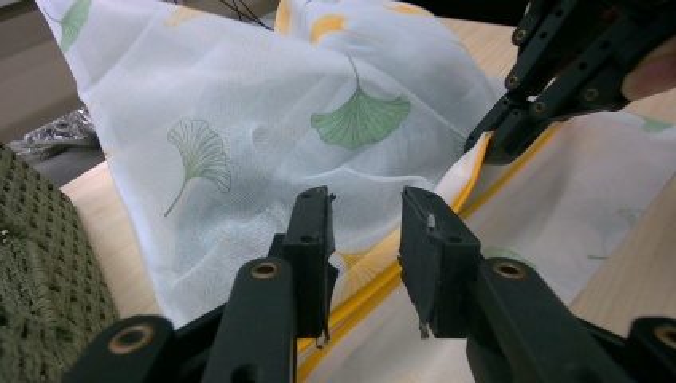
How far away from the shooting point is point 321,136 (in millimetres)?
195

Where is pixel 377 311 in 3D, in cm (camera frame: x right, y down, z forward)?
(2.5, 7.5, 21.7)

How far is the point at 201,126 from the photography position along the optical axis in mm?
188

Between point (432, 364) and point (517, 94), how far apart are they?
0.156 meters

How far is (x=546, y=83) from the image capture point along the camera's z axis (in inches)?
7.32

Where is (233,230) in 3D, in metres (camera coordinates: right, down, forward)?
(-0.055, 0.020, 0.184)

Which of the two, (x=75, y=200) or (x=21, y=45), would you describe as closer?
(x=75, y=200)

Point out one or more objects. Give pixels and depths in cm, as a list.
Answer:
- bag [263,120]: 19.1 cm

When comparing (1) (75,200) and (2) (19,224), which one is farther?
(1) (75,200)

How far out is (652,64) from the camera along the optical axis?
0.133 m

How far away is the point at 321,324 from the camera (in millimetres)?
79

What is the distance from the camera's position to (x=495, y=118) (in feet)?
0.621

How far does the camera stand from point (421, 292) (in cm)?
8.5

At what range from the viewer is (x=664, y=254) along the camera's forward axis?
0.208 m

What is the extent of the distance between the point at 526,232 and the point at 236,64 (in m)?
0.213

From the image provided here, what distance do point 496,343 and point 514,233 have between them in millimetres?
192

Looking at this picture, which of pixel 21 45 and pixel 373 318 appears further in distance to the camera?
pixel 21 45

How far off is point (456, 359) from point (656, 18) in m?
0.178
